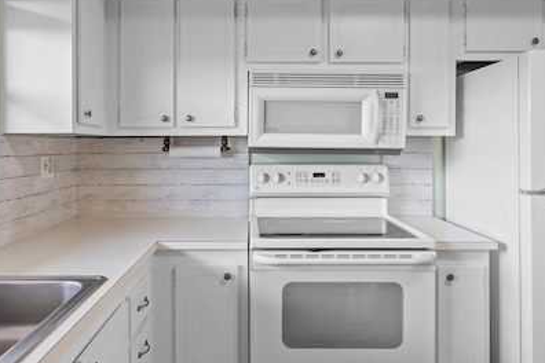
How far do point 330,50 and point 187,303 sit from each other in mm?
1373

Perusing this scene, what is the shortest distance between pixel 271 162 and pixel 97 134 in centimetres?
93

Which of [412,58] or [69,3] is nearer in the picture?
[69,3]

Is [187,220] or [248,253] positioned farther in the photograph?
[187,220]

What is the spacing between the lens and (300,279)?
2.02 meters

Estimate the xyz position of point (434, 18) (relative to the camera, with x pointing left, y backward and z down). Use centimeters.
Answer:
(-80, -234, -81)

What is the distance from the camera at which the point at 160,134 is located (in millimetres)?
2331

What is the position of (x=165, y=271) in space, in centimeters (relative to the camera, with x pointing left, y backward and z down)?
(46, -203, 38)

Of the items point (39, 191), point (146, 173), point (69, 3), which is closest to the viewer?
point (69, 3)

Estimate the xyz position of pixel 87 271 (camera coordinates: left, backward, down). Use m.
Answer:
(0.59, -1.49, 0.29)

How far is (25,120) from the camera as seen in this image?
183 centimetres

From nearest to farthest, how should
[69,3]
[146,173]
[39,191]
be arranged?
[69,3], [39,191], [146,173]

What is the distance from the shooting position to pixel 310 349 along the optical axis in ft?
6.69

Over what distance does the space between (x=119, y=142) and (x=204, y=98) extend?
63cm

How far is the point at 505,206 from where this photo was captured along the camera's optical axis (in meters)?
2.07

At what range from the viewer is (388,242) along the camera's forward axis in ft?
6.57

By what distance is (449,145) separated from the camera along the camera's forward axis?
2.59 metres

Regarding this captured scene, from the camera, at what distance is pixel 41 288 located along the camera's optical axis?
4.54ft

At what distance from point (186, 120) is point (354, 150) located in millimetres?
856

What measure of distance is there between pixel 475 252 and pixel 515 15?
120 cm

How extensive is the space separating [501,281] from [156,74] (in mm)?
1821

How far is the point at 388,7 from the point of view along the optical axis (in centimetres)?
232
